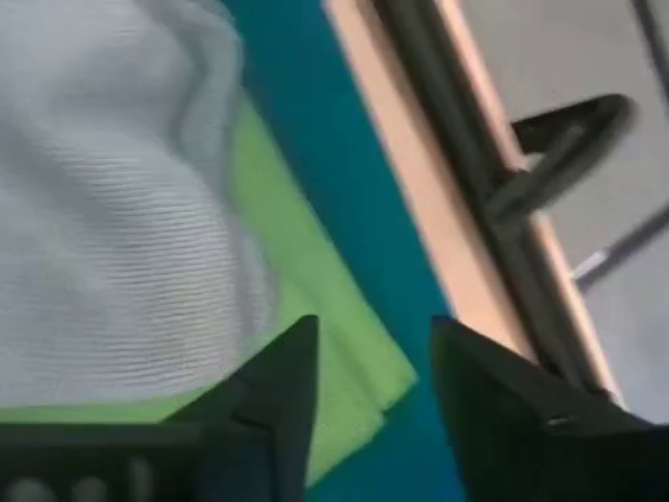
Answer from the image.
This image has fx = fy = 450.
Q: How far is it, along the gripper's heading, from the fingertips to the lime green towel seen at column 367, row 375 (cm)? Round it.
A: about 7cm
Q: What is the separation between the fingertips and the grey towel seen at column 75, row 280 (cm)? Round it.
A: about 11cm
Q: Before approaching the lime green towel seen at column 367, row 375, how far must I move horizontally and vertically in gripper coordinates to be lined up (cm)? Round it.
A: right: 1cm and down: 7cm
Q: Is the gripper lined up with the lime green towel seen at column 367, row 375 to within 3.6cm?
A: no
